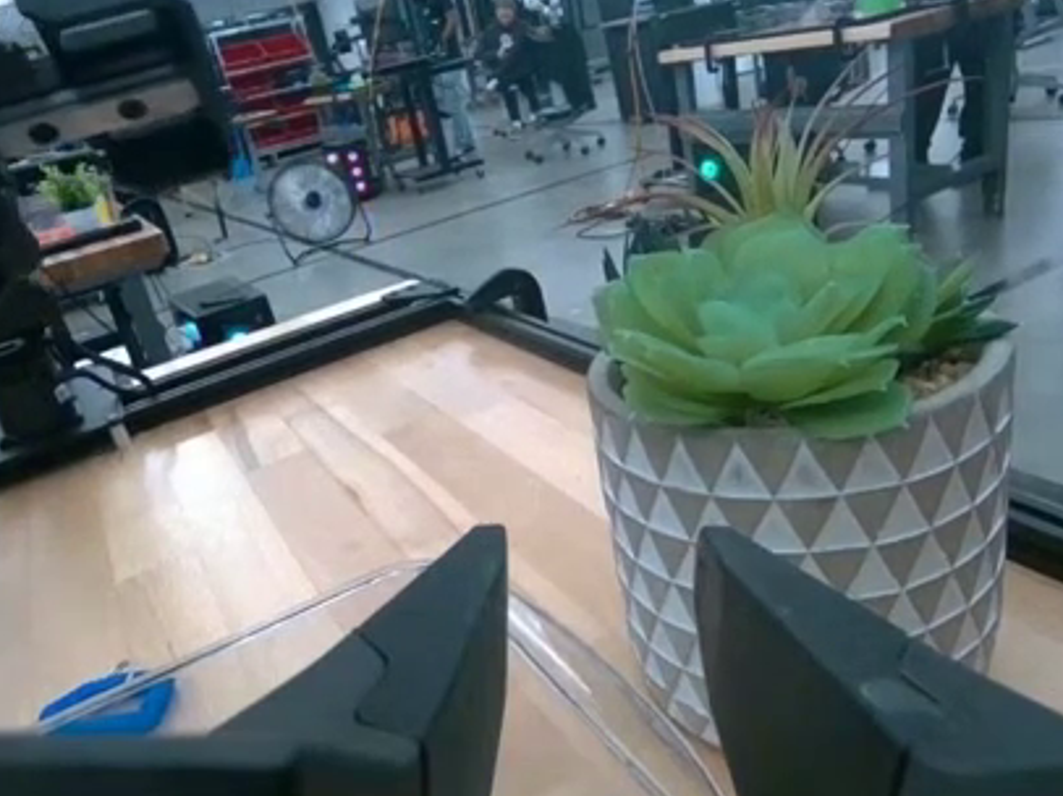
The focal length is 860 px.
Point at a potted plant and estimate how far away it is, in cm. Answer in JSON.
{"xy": [802, 367], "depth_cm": 20.8}
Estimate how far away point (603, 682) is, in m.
0.332
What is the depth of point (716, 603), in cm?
9.7
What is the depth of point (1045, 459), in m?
1.876
